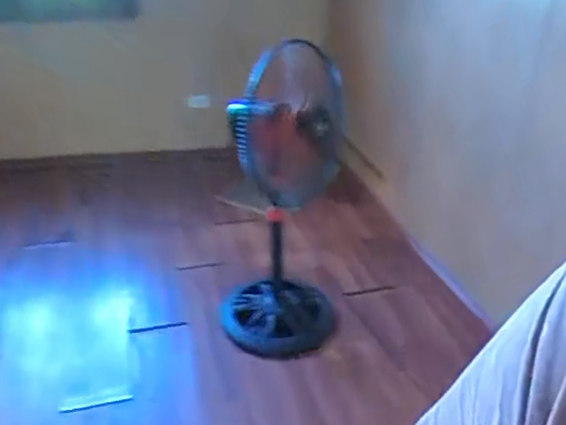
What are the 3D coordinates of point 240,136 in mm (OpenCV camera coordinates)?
(-123, -221, 1638)

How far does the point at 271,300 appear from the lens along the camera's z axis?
1937 millimetres

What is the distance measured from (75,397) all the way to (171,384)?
270 mm

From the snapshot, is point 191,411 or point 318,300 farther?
point 318,300

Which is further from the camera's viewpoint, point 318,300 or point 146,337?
point 318,300

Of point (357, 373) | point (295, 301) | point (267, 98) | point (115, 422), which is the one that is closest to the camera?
point (267, 98)

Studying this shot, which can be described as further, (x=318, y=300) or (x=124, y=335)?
(x=318, y=300)

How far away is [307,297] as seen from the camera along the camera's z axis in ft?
6.43

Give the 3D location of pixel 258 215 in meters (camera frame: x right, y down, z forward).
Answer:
(-0.105, 0.015, 2.440)

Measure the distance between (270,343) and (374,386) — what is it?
35.4cm

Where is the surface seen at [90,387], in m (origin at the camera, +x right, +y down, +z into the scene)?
(-0.553, 0.504, 1.615)

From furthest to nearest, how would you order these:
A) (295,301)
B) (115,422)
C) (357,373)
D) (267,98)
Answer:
1. (295,301)
2. (357,373)
3. (115,422)
4. (267,98)

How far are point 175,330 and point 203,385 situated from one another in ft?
0.74

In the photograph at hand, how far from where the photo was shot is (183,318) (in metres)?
1.86

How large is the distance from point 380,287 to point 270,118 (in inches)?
33.46

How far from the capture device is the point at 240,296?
1915 millimetres

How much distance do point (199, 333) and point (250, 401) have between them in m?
0.27

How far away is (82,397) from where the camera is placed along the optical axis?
1.60 metres

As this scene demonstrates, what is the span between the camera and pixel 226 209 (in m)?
2.33

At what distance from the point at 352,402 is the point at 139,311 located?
0.72 meters

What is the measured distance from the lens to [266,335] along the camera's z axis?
1920 millimetres

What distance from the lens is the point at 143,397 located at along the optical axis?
1.63 meters

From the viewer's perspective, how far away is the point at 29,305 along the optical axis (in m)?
2.26
